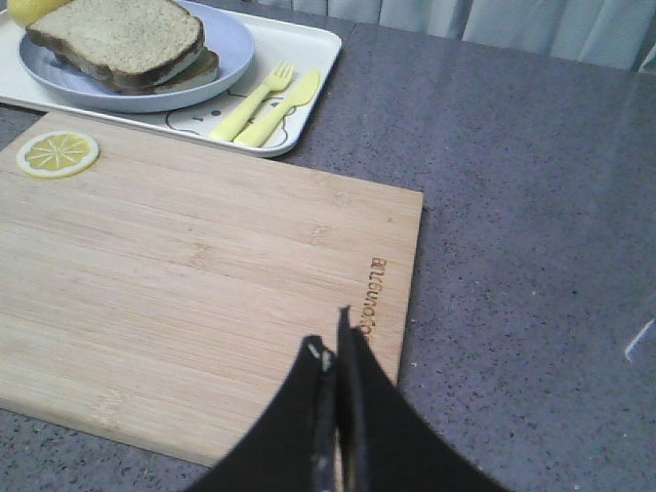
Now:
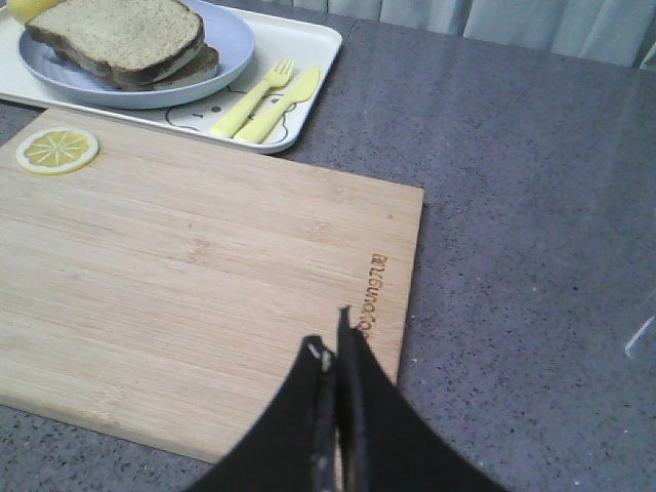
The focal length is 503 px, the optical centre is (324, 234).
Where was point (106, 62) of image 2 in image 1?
[106, 65]
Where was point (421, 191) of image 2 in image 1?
[421, 194]
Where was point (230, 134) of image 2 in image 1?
[229, 138]
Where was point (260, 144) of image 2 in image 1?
[260, 147]
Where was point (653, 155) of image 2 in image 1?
[652, 159]
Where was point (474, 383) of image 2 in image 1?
[473, 388]
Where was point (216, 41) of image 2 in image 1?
[216, 45]
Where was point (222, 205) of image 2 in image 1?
[223, 209]
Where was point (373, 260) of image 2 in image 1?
[373, 264]
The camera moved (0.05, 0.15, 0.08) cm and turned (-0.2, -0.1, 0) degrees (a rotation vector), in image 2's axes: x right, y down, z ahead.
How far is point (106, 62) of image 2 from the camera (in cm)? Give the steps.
In image 1: (106, 65)
Lens distortion: small
Corrected for the turn = (106, 65) rotated by (0.2, 0.1, 0) degrees = (107, 63)
Shift in x = 107 - 106 = 1 px, too small to triangulate
Depth by eye ~ 44.7 cm
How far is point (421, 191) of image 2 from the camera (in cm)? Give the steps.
In image 1: (421, 194)
Lens distortion: small
Corrected for the turn = (421, 194) rotated by (0.2, 0.1, 0) degrees = (422, 192)
Shift in x = 422 - 421 = 1 px, too small to triangulate
Depth by eye ~ 40.7 cm
